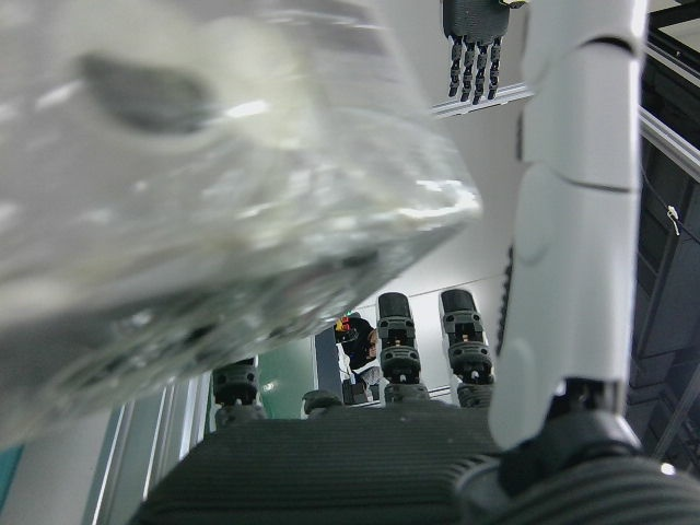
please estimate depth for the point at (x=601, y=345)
7.0 cm

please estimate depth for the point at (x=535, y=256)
7.4 cm

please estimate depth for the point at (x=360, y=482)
7.4 cm

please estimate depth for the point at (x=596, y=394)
6.9 cm

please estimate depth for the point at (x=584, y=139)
7.1 cm

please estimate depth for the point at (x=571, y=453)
6.8 cm

